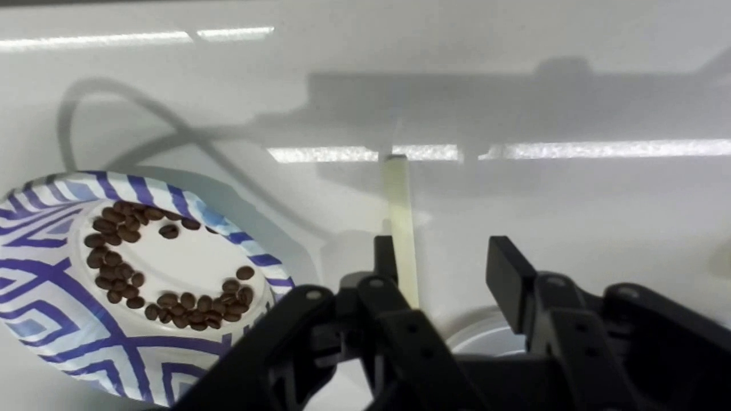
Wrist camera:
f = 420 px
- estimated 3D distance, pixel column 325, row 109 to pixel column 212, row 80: 4.7 centimeters
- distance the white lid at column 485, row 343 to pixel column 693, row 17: 17.2 centimeters
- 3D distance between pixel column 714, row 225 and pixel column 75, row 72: 29.1 centimeters
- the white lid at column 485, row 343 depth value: 23.0 centimeters
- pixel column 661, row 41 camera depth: 15.4 centimeters
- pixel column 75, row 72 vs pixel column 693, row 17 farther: pixel column 75, row 72
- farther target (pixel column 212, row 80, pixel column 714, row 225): pixel column 714, row 225
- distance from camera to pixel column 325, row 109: 17.6 centimeters
